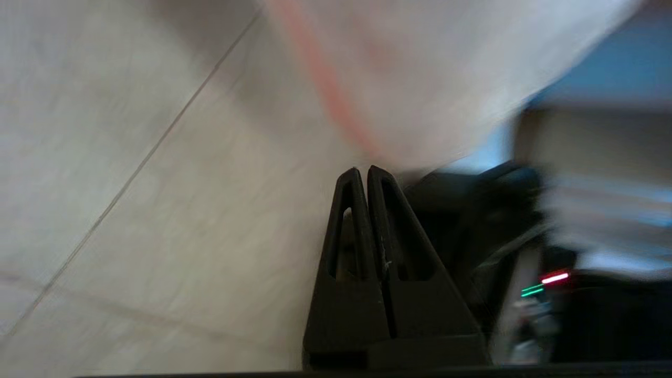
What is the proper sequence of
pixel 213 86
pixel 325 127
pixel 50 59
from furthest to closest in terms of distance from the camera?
pixel 325 127 → pixel 213 86 → pixel 50 59

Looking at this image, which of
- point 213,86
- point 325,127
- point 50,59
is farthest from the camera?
point 325,127

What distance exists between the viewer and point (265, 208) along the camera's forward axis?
0.398 m

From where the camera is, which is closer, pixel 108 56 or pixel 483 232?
pixel 108 56

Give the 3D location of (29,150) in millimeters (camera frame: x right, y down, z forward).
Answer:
(-201, -27, 224)

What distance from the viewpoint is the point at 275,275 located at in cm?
42.9

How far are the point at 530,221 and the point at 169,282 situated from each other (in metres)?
0.364

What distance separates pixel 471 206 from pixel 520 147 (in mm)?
892

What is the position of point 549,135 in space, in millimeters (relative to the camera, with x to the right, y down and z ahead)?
(696, -183, 1093)

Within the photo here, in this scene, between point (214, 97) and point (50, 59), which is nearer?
point (50, 59)

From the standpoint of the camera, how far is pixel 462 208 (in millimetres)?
416

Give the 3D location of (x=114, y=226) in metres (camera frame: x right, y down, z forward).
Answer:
(-0.178, 0.027, 0.274)

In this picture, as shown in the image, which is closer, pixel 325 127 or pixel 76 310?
pixel 76 310

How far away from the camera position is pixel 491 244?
359mm

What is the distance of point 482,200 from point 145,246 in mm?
358

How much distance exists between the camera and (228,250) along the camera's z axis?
36.7cm

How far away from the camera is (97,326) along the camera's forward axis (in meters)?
0.278

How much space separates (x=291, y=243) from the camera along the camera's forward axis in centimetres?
44.3

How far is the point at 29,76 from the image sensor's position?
217mm

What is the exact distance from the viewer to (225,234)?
361 millimetres

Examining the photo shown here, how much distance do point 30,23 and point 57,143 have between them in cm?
7.5

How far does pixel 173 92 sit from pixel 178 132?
0.034m

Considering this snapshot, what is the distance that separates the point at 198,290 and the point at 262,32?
10.76 inches
